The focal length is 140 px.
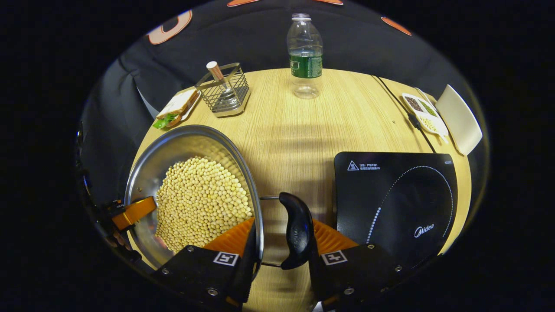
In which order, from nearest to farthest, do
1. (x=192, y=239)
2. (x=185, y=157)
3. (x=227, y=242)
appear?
(x=227, y=242) → (x=192, y=239) → (x=185, y=157)

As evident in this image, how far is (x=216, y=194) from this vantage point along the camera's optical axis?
0.180 metres

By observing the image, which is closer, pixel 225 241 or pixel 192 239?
pixel 225 241

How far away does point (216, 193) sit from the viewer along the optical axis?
180 millimetres

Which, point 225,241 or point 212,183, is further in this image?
point 212,183

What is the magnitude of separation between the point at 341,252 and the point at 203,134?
0.663ft

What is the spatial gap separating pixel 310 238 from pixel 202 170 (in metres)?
0.189

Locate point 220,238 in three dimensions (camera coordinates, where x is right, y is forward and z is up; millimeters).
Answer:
(-48, 90, -74)

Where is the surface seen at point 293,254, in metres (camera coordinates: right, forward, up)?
(0.012, 0.087, -0.087)

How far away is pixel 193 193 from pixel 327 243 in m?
0.196

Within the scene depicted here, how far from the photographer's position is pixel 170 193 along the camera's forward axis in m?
0.189

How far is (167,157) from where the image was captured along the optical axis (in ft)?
0.629

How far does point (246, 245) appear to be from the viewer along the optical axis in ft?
0.288

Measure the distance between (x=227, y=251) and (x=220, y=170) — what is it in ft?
0.468

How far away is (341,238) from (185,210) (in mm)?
208

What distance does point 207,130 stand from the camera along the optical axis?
0.157m

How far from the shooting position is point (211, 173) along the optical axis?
0.638 feet

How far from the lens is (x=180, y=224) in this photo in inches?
5.92

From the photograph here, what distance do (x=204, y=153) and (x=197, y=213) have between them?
0.343 ft

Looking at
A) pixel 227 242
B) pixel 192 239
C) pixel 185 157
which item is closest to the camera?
pixel 227 242

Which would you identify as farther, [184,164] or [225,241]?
[184,164]

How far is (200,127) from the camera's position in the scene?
158 mm

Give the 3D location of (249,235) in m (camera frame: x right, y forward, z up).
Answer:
(-0.026, 0.104, -0.076)
